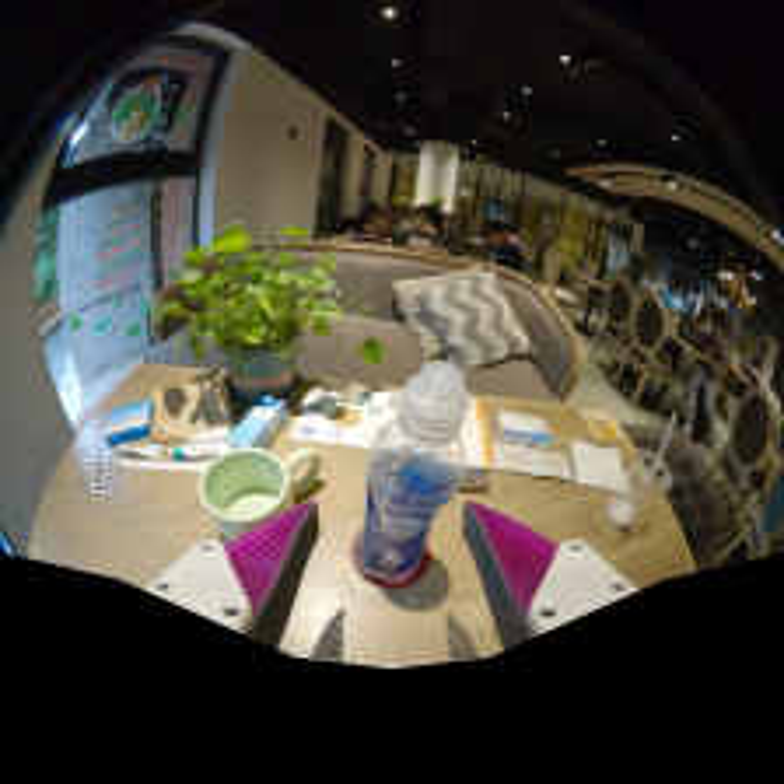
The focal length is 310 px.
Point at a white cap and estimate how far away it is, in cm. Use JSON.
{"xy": [435, 400], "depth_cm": 16.6}
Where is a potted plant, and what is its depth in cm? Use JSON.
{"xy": [253, 306], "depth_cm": 38.9}
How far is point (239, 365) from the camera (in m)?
0.43
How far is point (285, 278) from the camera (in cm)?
38.4
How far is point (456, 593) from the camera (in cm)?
27.5
